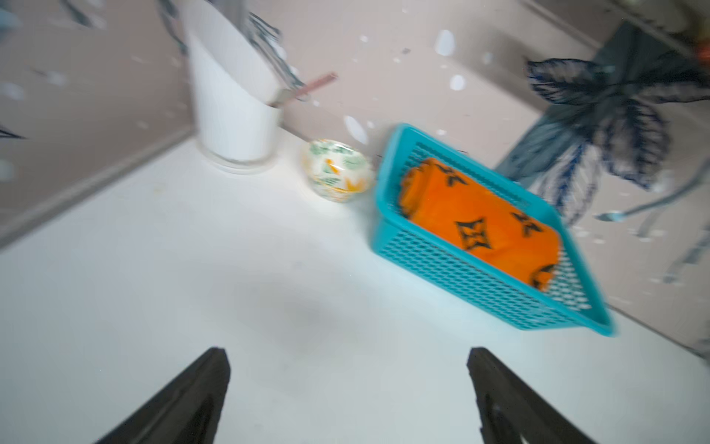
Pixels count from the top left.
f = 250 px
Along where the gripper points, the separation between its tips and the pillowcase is two hundred ninety-five millimetres.
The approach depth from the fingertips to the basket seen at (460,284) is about two hundred nineteen millimetres.
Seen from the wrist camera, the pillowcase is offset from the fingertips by two hundred eight millimetres to the right.
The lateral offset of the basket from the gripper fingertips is one hundred fifty-nine millimetres to the right.
